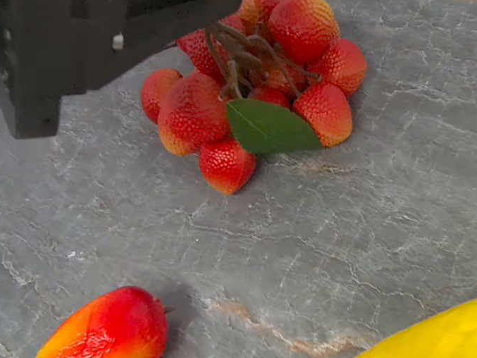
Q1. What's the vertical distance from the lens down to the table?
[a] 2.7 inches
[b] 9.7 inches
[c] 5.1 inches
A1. b

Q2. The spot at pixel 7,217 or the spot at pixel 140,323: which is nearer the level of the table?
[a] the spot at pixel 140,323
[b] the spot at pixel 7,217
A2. b

